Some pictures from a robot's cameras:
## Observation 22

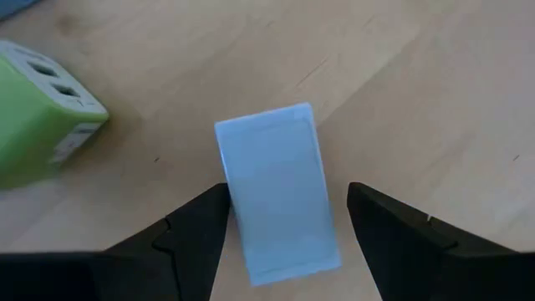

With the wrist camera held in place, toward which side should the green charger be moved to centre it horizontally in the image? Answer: right
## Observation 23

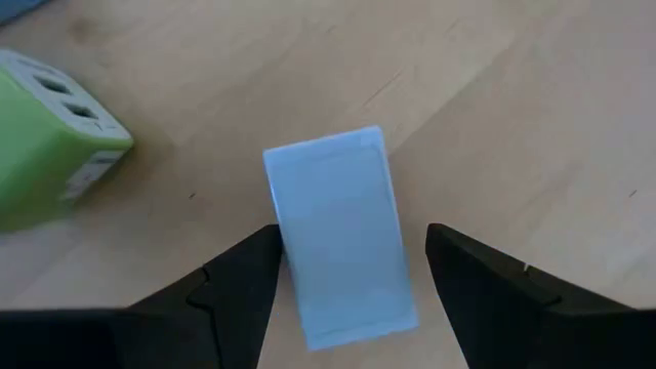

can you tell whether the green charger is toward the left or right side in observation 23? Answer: left
